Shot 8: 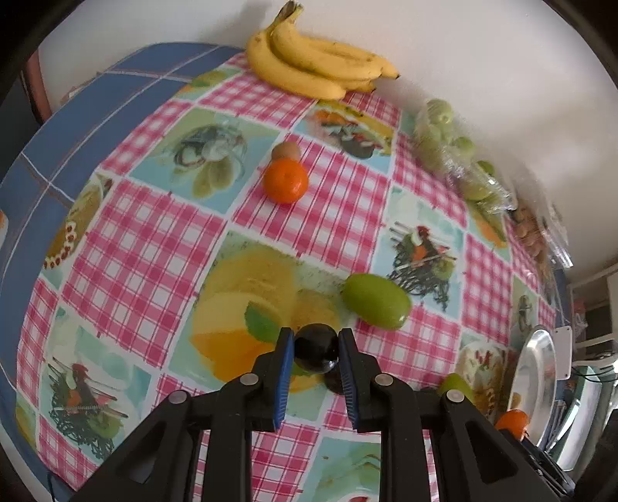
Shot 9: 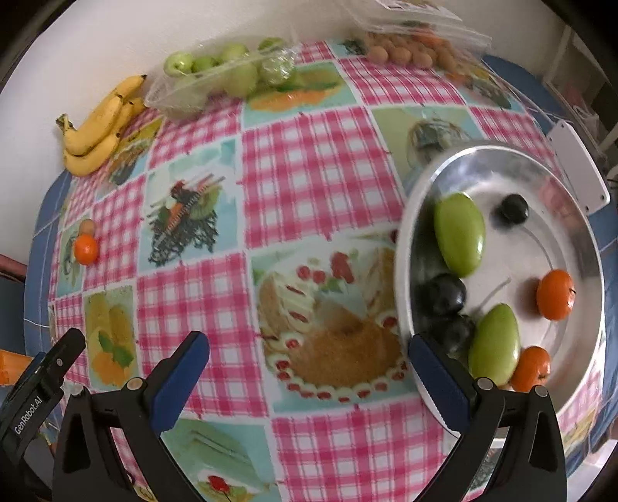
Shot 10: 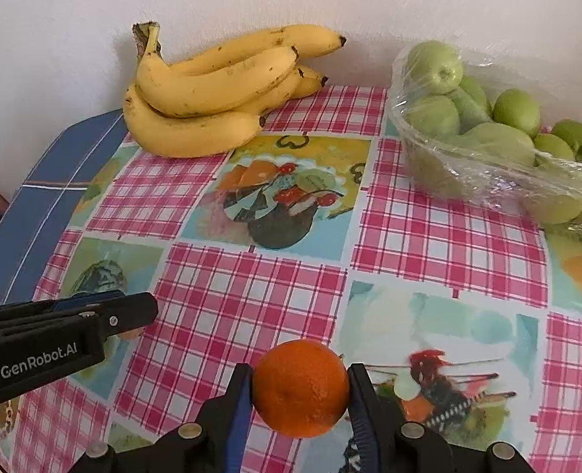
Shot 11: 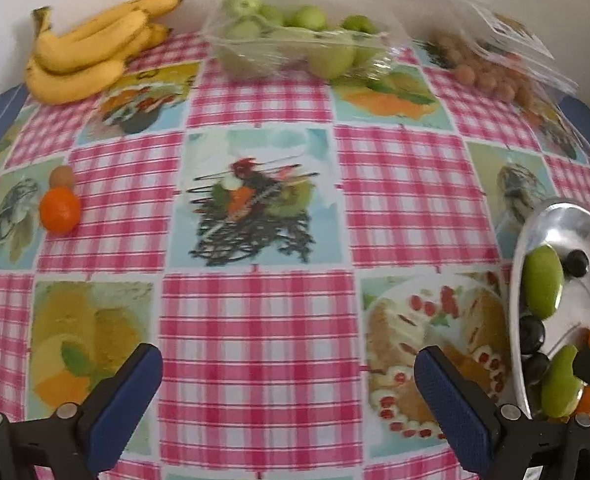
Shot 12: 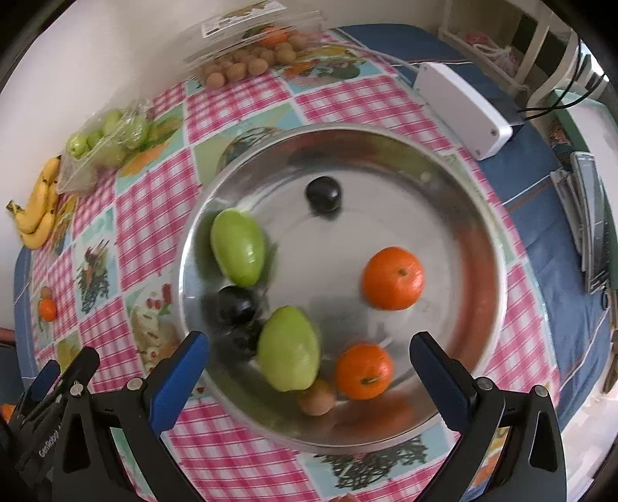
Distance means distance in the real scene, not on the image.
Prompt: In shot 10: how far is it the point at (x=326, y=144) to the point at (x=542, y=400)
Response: 227 mm

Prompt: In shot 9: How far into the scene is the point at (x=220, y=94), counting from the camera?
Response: 198 mm

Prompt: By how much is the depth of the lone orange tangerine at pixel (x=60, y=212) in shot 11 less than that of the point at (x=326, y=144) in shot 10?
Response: 66 mm

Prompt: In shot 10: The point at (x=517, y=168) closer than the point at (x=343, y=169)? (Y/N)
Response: Y

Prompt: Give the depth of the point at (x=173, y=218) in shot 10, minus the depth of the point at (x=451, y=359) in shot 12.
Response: 151 mm

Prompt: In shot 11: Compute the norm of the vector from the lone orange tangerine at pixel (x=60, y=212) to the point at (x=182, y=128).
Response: 121 mm

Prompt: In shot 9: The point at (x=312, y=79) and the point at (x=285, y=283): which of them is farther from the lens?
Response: the point at (x=312, y=79)

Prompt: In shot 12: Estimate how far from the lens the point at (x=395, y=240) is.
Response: 168 mm

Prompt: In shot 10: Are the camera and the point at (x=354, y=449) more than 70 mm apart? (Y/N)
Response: Y

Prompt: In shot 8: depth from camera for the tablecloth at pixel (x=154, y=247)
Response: 152 mm

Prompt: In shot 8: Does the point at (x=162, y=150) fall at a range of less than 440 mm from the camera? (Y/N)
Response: Y

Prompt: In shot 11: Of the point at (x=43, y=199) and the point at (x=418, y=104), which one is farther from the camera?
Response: the point at (x=418, y=104)

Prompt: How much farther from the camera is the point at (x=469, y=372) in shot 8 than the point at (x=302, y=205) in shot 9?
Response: 28 mm

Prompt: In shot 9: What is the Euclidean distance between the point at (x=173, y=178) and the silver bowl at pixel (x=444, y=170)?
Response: 241 mm

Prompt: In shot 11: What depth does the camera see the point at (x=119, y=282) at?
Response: 179 mm

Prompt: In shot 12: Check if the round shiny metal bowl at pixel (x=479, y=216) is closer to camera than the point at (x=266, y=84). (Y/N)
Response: Y

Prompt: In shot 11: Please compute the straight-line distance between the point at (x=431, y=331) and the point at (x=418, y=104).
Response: 208 mm

